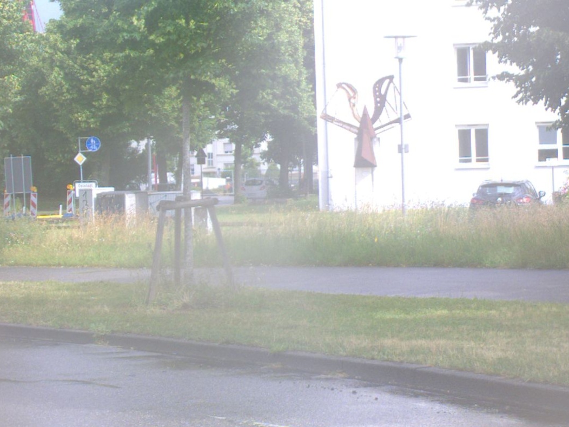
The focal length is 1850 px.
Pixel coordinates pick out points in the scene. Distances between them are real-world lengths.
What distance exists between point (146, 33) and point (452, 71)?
42337mm

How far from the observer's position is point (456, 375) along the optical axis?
44.3ft

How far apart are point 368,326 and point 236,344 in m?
2.30

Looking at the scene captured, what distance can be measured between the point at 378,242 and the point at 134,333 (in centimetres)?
1130

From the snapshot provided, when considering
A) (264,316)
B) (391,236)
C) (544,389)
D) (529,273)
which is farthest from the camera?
(391,236)

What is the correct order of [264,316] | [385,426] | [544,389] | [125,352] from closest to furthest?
[385,426], [544,389], [125,352], [264,316]

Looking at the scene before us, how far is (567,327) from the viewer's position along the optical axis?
1718cm

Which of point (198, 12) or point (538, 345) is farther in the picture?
point (198, 12)

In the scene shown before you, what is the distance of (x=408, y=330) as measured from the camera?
17622mm

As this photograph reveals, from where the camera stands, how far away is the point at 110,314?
19741 mm

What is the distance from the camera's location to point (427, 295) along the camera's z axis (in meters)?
21.3

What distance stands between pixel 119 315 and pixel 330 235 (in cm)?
995

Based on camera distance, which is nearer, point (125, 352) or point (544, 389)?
point (544, 389)

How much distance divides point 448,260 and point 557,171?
35.0 m

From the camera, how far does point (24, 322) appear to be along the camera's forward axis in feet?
64.7

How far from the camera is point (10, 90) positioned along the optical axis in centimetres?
3852

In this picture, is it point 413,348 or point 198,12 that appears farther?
point 198,12

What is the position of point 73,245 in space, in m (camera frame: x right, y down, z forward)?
(-3.89, 0.60, 34.19)

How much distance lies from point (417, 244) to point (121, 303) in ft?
24.6

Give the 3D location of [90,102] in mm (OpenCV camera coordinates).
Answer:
(-8106, -4609, 77252)

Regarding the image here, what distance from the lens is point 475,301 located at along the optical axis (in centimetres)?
2053

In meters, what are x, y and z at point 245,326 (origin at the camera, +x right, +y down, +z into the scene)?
(-0.38, 1.11, 18.44)

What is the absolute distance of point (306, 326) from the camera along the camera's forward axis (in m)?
18.4
